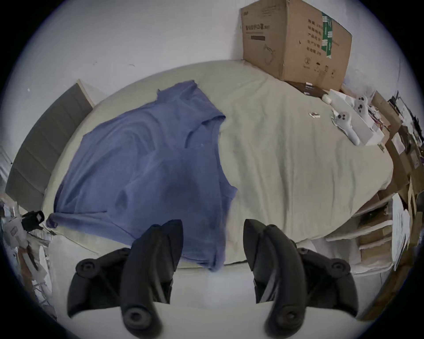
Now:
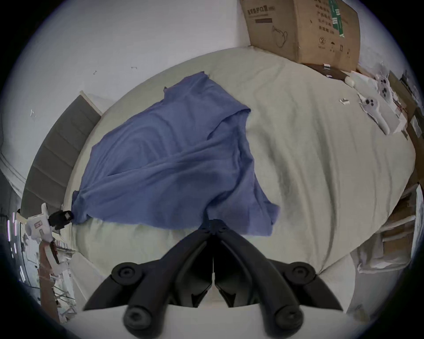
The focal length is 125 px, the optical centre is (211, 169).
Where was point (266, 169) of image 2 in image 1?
[230, 161]
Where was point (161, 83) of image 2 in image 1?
[155, 85]
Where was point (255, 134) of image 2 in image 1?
[226, 136]
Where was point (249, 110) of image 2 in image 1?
[224, 117]
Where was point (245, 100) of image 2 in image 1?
[223, 108]
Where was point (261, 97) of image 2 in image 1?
[237, 107]
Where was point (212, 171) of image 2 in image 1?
[188, 160]
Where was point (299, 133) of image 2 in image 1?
[262, 137]
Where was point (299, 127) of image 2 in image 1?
[263, 133]
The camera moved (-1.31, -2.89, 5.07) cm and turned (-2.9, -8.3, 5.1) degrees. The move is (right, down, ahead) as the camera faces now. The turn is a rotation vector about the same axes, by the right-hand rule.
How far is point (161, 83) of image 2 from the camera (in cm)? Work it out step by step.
Match in image 1: (155, 85)
Lens distortion: too large to triangulate
Estimated depth ≈ 51.6 cm
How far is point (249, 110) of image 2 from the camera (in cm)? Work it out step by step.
Match in image 1: (224, 117)
Lens distortion: too large to triangulate
Estimated depth ≈ 22.1 cm
